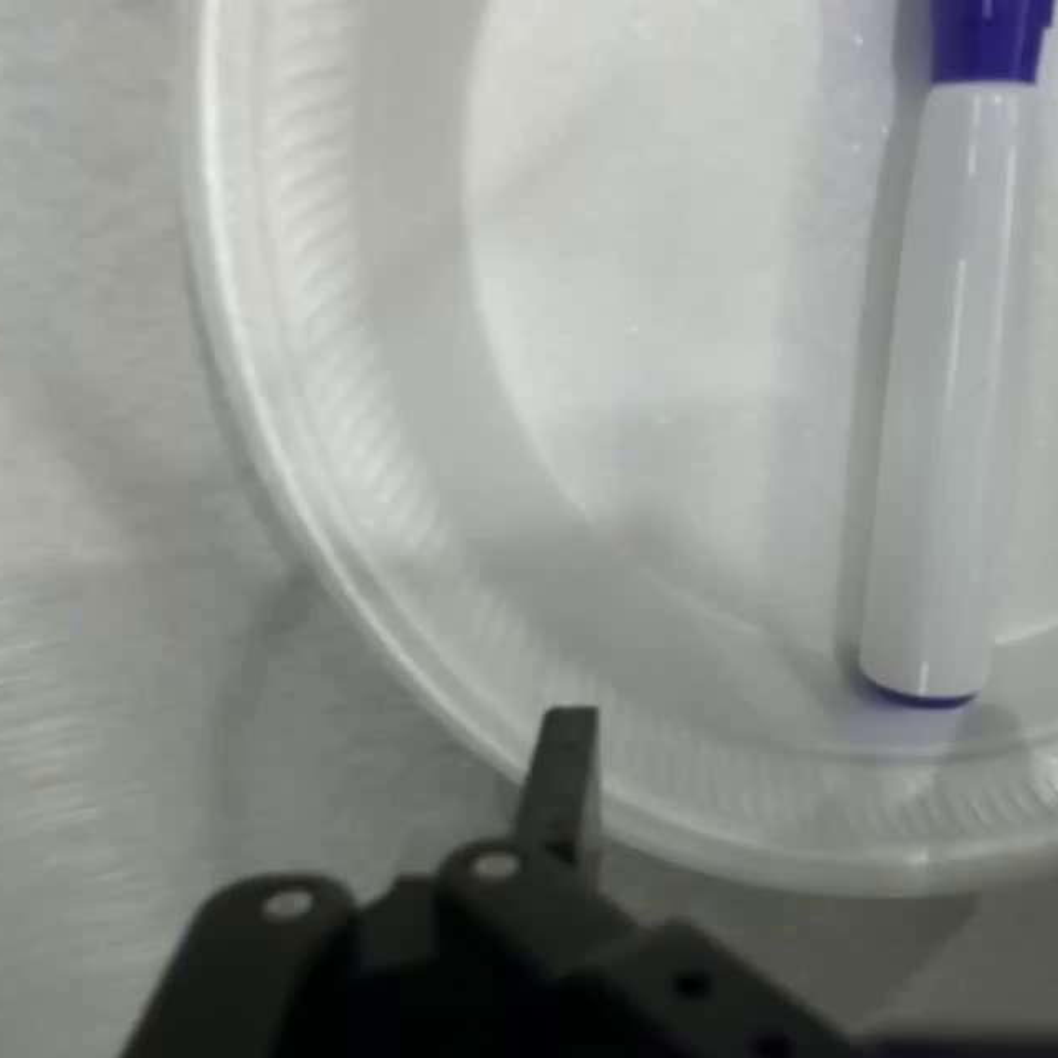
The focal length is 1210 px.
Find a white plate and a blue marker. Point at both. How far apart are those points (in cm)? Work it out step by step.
White plate: at (748, 834), depth ≈ 21.4 cm
Blue marker: at (949, 395), depth ≈ 20.4 cm
Gap in the image plane ≈ 8.3 cm
Depth gap = 21.4 - 20.4 = 1.0 cm
Straight-line distance = √(gap in the image plane² + depth gap²) = √(8.3² + 1.0²) = 8.4 cm
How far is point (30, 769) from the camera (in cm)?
19.9
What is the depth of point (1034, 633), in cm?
22.7
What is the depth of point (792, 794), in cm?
21.8
